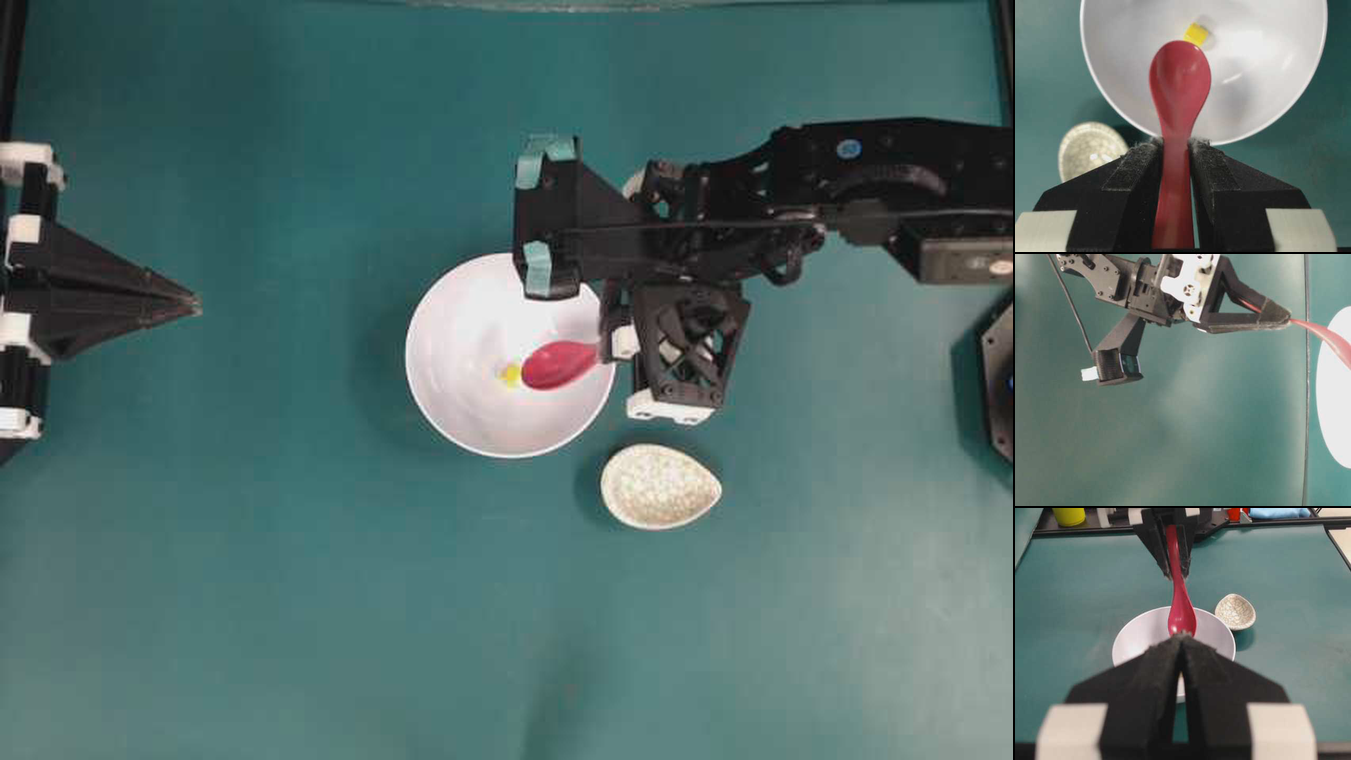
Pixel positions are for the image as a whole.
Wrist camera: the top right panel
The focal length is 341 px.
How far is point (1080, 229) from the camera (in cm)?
7.5
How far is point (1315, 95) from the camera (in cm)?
28.0
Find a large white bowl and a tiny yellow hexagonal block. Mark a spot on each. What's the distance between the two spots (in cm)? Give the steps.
Large white bowl: at (1267, 78), depth ~ 24.0 cm
Tiny yellow hexagonal block: at (1196, 34), depth ~ 25.3 cm
Gap in the image plane ~ 6.0 cm
Depth gap = 25.3 - 24.0 = 1.3 cm
Distance = sqrt(gap in the image plane**2 + depth gap**2) = sqrt(6.0**2 + 1.3**2) = 6.1 cm
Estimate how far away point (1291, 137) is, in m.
0.292
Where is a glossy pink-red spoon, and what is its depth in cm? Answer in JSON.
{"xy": [1179, 94], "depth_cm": 17.2}
